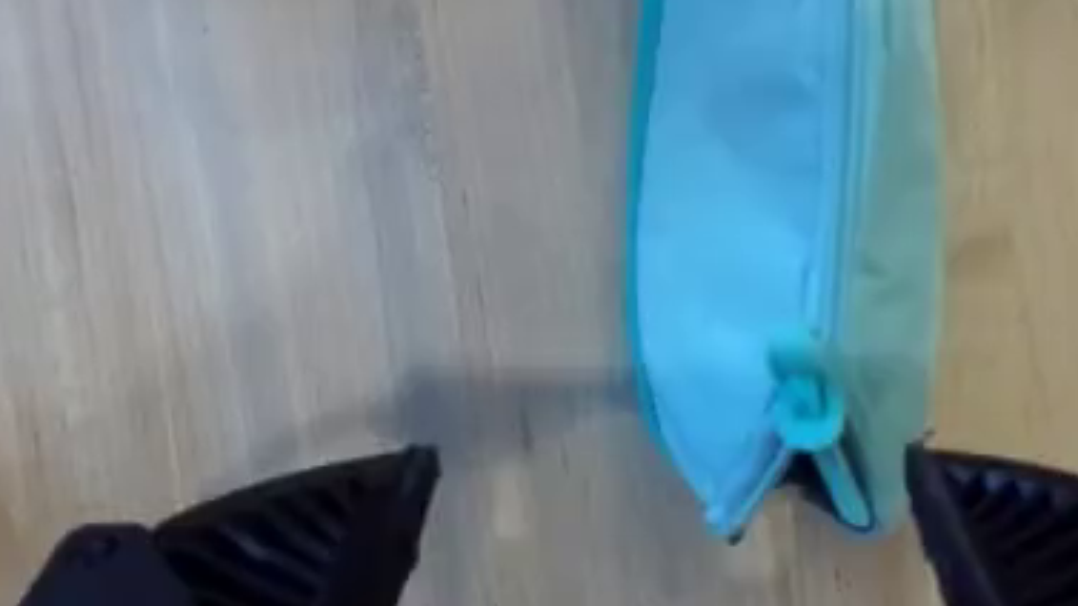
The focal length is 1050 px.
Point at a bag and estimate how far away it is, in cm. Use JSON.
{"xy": [779, 141], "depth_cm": 25.9}
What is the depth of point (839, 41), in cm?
24.1
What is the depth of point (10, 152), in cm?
31.9
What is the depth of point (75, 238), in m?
0.324
